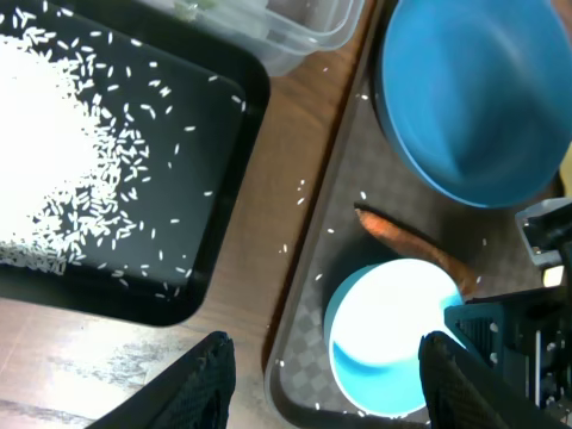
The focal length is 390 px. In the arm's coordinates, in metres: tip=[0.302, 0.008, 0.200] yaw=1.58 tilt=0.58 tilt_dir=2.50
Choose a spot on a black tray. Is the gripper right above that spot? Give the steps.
Black tray: at (196, 57)
Going straight down, the gripper lands at: (220, 257)
Error right in the image ≈ -0.019 m
Error up in the image ≈ 0.142 m
Image right, in the arm's axes = (cos(yaw), sin(yaw)) = (cos(1.58), sin(1.58)) = (-0.009, 1.000)
Image up, in the arm's axes = (-sin(yaw), cos(yaw)) = (-1.000, -0.009)
Move = error right * image right + error up * image up = -0.019 * (-0.009, 1.000) + 0.142 * (-1.000, -0.009) = (-0.142, -0.020) m
Goal = tip + move = (0.302, 0.008) + (-0.142, -0.020) = (0.160, -0.012) m
Distance to move = sqrt((-0.142)^2 + (-0.020)^2) = 0.143 m
Lined up (within 0.02 m)? 0.143 >= 0.02, so no
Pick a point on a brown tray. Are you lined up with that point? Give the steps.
Brown tray: at (473, 232)
Going straight down, the gripper lands at: (220, 257)
Error right in the image ≈ 0.234 m
Error up in the image ≈ 0.017 m
Image right, in the arm's axes = (cos(yaw), sin(yaw)) = (cos(1.58), sin(1.58)) = (-0.009, 1.000)
Image up, in the arm's axes = (-sin(yaw), cos(yaw)) = (-1.000, -0.009)
Move = error right * image right + error up * image up = 0.234 * (-0.009, 1.000) + 0.017 * (-1.000, -0.009) = (-0.019, 0.234) m
Goal = tip + move = (0.302, 0.008) + (-0.019, 0.234) = (0.283, 0.242) m
Distance to move = sqrt((-0.019)^2 + 0.234^2) = 0.235 m
Lined up (within 0.02 m)? 0.235 >= 0.02, so no
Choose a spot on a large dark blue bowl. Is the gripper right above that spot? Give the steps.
Large dark blue bowl: at (477, 82)
Going straight down, the gripper lands at: (220, 257)
Error right in the image ≈ 0.232 m
Error up in the image ≈ 0.159 m
Image right, in the arm's axes = (cos(yaw), sin(yaw)) = (cos(1.58), sin(1.58)) = (-0.009, 1.000)
Image up, in the arm's axes = (-sin(yaw), cos(yaw)) = (-1.000, -0.009)
Move = error right * image right + error up * image up = 0.232 * (-0.009, 1.000) + 0.159 * (-1.000, -0.009) = (-0.161, 0.231) m
Goal = tip + move = (0.302, 0.008) + (-0.161, 0.231) = (0.141, 0.239) m
Distance to move = sqrt((-0.161)^2 + 0.231^2) = 0.282 m
Lined up (within 0.02 m)? 0.282 >= 0.02, so no
